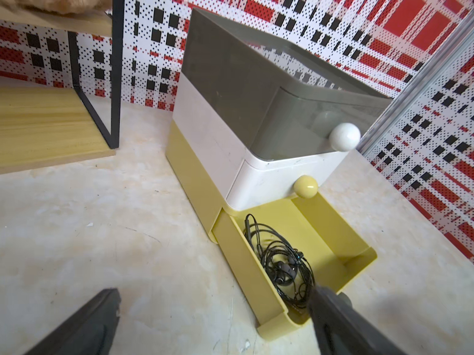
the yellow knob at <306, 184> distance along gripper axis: 16.7 cm
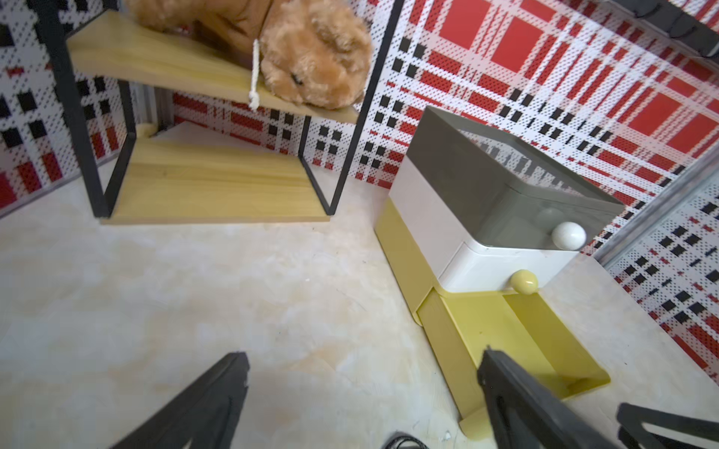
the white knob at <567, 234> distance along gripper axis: 16.8 cm
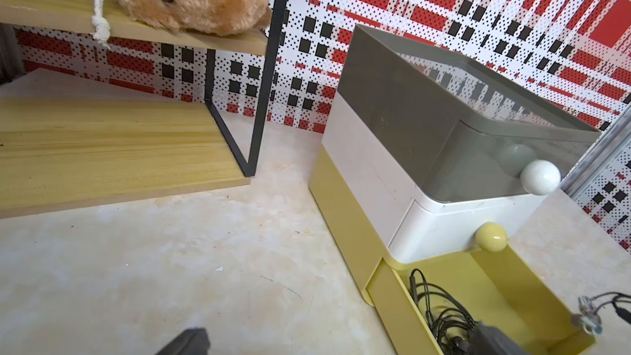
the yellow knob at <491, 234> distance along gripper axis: 16.5 cm
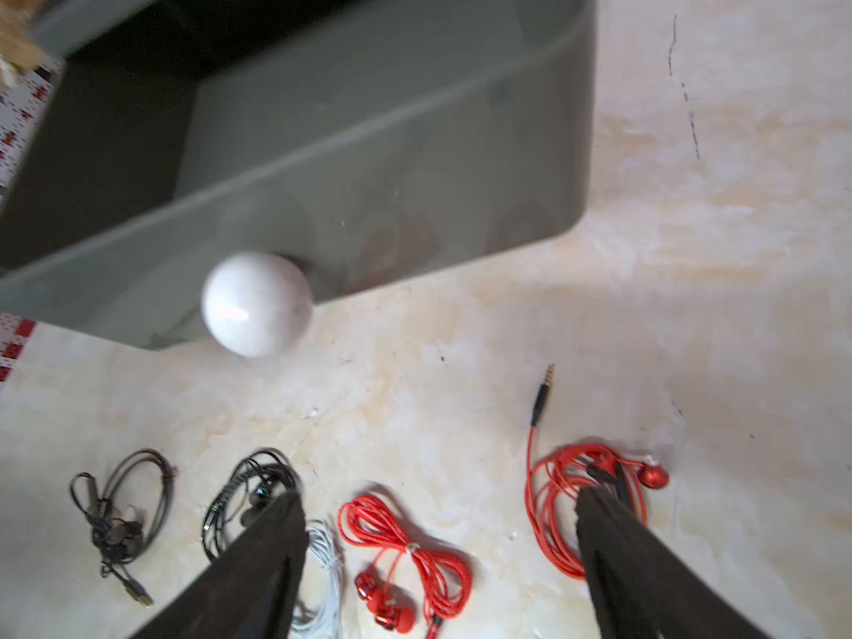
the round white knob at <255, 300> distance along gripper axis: 2.2 cm
